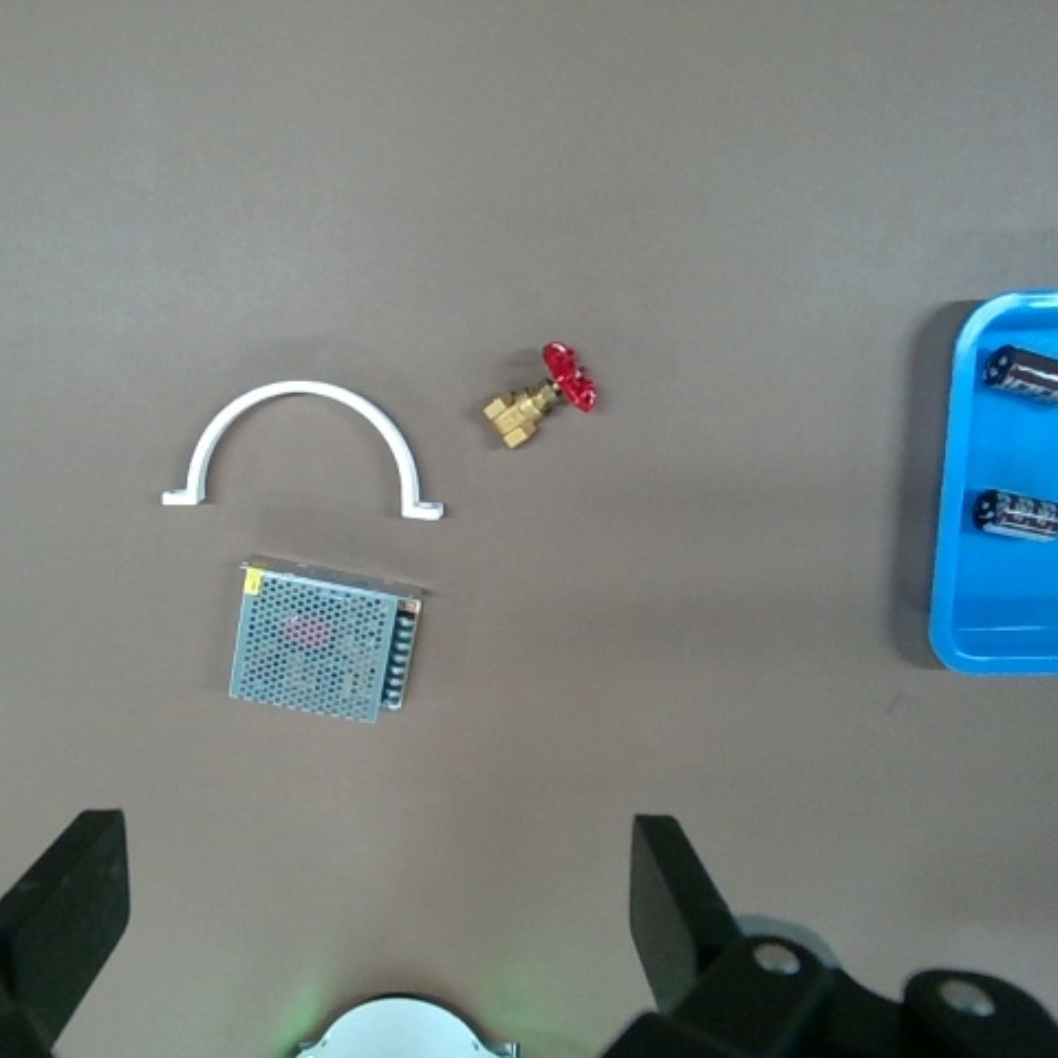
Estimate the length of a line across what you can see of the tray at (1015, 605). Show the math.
Physical span ≈ 26.2 cm
Opposite edges: (1030, 292), (1030, 673)
Apparent span = 673 − 292 = 381 px
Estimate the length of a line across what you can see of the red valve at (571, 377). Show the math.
Physical span ≈ 5.1 cm
Opposite edges: (549, 343), (591, 408)
Apparent span = √((591 − 549)² + (408 − 343)²) = 77 px
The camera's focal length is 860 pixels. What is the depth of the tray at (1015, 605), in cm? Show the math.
Distance from the camera = focal length × physical span ÷ apparent span = 860 × 26.2 ÷ 381 = 59.1 cm
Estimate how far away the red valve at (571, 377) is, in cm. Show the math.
Distance from the camera = focal length × physical span ÷ apparent span = 860 × 5.1 ÷ 77 = 57.0 cm
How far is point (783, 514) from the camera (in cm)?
61.7
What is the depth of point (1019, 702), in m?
0.639
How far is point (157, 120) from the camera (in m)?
0.579
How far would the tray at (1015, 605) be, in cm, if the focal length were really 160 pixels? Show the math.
Distance from the camera = focal length × physical span ÷ apparent span = 160 × 26.2 ÷ 381 = 11.0 cm
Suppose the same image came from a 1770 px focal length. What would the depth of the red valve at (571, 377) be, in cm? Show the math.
Distance from the camera = focal length × physical span ÷ apparent span = 1770 × 5.1 ÷ 77 = 117.2 cm
